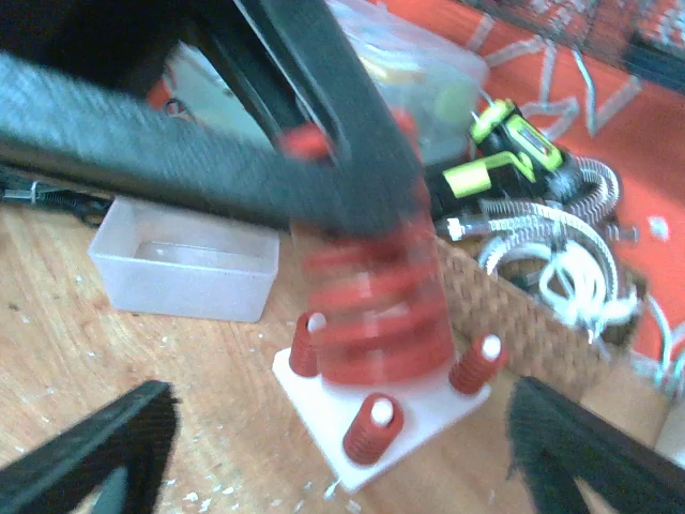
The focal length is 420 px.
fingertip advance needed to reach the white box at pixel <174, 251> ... 12.2 in
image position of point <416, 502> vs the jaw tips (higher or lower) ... lower
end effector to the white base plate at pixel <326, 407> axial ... 6.5 in
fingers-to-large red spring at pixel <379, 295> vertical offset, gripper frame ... 1.4 in up
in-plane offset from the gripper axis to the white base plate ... 0.5 in to the left; 7.1 in down
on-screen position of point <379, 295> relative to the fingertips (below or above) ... above
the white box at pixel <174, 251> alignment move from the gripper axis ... 6.9 in to the left; 4.6 in down
